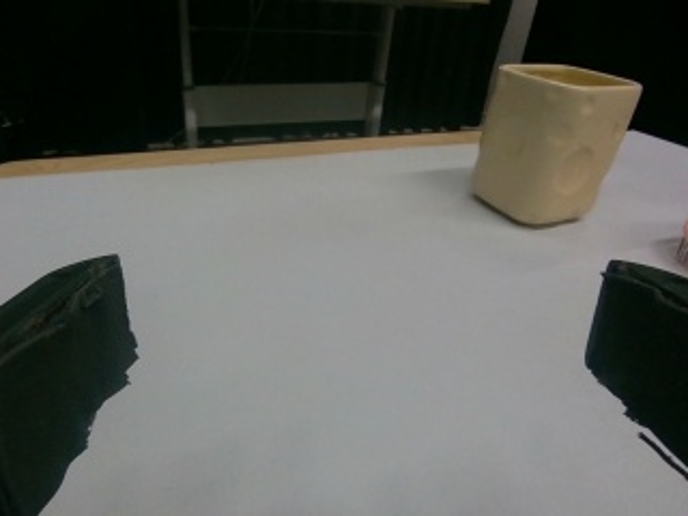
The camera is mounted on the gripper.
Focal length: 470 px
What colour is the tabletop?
White or pale grey

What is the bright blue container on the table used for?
The container is pale yellow, not blue, and its use isn't clear.

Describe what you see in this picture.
A container with round dents in its sides stands on a flat work surface, with two dark gripper fingers in the foreground and a dim background behind the table.

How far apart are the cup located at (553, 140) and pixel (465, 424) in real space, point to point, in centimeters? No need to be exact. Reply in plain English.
23 cm

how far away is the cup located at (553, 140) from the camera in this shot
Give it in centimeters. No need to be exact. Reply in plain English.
Around 35 cm.

